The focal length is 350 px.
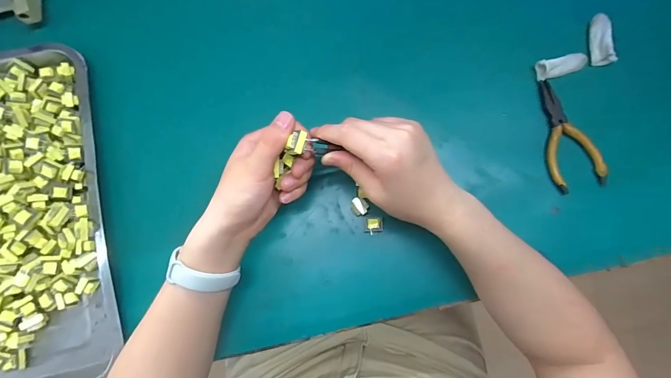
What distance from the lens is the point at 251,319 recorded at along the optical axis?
370 millimetres

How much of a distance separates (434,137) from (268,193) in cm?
21.2

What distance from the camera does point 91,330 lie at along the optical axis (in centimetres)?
37.8

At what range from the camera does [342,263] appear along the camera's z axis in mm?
383

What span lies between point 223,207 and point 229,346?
164 millimetres

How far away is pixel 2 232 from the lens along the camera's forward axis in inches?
13.81

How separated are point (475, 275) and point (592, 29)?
0.33 metres

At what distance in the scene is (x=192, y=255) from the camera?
12.06 inches

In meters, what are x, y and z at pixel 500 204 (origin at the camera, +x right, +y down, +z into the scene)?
(0.184, 0.017, 0.388)

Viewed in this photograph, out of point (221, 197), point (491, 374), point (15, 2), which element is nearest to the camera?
point (221, 197)

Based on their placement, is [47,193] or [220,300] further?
[47,193]

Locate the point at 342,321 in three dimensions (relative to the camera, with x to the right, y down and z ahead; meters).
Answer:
(0.008, 0.144, 0.380)

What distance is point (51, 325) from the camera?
373 millimetres

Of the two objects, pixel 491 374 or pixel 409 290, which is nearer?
pixel 409 290

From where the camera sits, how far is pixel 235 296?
0.37 m

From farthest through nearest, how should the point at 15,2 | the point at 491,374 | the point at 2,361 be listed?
the point at 491,374, the point at 15,2, the point at 2,361

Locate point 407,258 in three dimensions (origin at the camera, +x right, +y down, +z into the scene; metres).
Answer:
(0.078, 0.075, 0.377)

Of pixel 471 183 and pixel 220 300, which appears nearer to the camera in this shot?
pixel 220 300

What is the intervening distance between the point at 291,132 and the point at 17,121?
1.041ft

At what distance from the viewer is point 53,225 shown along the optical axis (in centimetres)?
35.0

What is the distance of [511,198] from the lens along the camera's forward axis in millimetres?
387

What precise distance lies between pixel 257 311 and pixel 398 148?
0.23m

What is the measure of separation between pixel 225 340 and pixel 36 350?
8.06 inches
